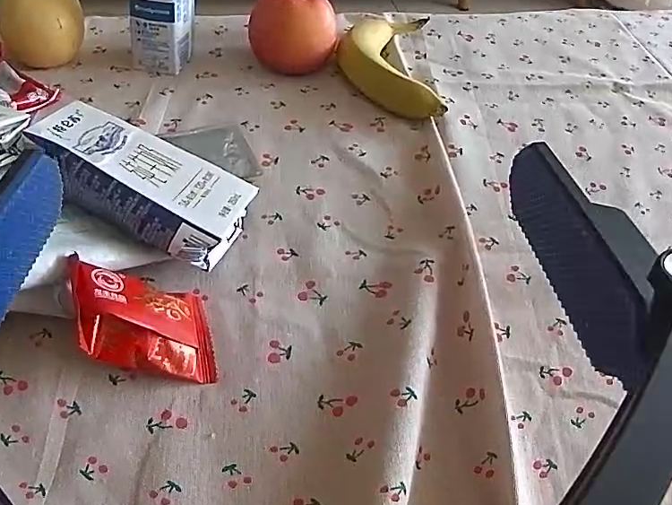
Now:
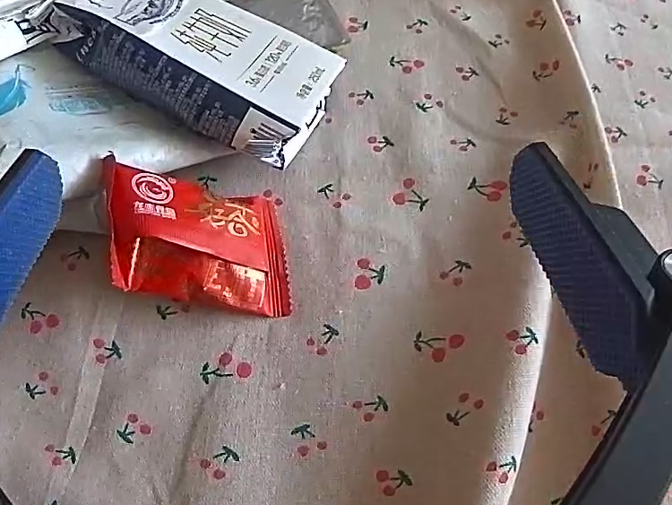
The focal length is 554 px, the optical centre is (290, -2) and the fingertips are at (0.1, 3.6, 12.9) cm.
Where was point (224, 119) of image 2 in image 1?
[162, 231]
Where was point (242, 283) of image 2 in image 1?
[178, 356]
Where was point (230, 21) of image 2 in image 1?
[165, 155]
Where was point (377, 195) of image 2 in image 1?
[285, 293]
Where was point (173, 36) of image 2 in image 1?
[120, 165]
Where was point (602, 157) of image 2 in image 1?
[472, 261]
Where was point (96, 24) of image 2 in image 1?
[58, 152]
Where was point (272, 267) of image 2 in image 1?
[201, 346]
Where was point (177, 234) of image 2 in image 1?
[128, 314]
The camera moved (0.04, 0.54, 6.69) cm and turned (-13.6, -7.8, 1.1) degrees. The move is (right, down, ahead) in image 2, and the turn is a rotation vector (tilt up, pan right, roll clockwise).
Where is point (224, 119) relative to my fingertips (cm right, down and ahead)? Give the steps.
Same point in image 1: (162, 231)
Lens distortion: too large to triangulate
Depth ≈ 21.4 cm
Right of the camera = (x − centre x) × depth ÷ focal length = (224 − 290) × 21.4 ÷ 554 = -2.5 cm
Down from the camera = (y − centre y) × depth ÷ focal length = (119 − (-2)) × 21.4 ÷ 554 = 4.7 cm
Offset = (right, down, depth) − fingertips = (-2.5, 4.7, 21.4) − (0.1, 3.6, 12.9) = (-2.6, 1.1, 8.5) cm
Between the fingers? no
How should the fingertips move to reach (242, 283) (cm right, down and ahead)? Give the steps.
Same point in image 1: (178, 356)
Lens distortion: too large to triangulate
Depth ≈ 18.4 cm
Right of the camera ≈ -1.8 cm
Down from the camera ≈ 10.5 cm
Offset = (right, down, depth) − fingertips = (-1.8, 10.5, 18.4) − (0.1, 3.6, 12.9) = (-1.9, 6.9, 5.5) cm
Between the fingers? no
